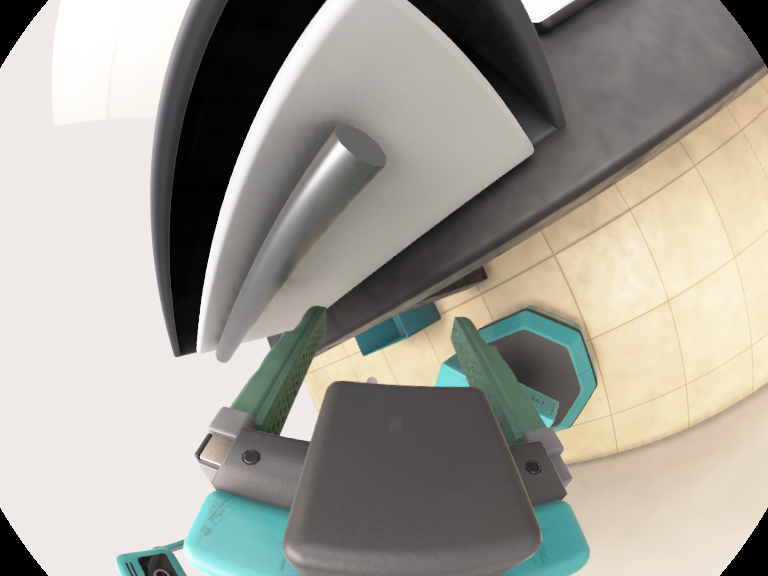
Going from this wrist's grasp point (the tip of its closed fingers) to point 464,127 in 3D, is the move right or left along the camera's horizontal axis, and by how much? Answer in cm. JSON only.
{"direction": "right", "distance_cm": 2.6}

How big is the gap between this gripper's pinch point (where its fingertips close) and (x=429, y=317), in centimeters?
90.7

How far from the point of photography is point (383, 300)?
24.5cm

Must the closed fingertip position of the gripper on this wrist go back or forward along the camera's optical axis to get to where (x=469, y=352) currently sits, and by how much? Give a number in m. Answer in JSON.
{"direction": "back", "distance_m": 0.038}

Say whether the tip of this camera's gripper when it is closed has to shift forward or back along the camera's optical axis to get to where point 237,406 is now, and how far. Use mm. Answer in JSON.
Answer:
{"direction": "back", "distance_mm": 94}

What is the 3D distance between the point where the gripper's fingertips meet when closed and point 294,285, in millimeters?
67

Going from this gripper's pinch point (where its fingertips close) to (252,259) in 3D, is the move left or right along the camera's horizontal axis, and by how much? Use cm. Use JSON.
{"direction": "left", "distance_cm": 6.4}

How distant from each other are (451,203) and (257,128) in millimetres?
120

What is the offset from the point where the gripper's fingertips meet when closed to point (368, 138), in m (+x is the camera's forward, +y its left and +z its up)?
(-0.104, 0.008, 0.062)

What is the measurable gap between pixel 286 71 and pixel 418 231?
13.7 centimetres

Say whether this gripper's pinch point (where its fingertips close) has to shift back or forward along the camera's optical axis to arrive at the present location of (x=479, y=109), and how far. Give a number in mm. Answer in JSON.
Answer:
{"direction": "back", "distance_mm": 92}

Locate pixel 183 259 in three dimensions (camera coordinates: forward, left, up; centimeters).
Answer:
(26.3, 24.7, 3.5)

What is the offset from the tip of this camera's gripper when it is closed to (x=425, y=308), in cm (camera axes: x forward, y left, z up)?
(89.2, -16.3, -6.0)

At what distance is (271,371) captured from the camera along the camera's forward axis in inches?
3.73

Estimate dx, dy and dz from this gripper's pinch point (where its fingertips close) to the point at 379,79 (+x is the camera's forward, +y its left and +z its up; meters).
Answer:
(-0.115, 0.005, 0.075)

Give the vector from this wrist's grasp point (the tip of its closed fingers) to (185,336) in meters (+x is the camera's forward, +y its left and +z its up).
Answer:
(0.066, 0.222, -0.031)

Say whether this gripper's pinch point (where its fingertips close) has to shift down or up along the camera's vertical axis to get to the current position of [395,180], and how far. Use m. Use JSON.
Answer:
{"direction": "up", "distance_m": 0.067}

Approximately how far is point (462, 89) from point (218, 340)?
24.8 centimetres

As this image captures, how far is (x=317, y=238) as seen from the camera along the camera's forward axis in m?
0.081

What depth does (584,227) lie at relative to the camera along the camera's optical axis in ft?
2.223
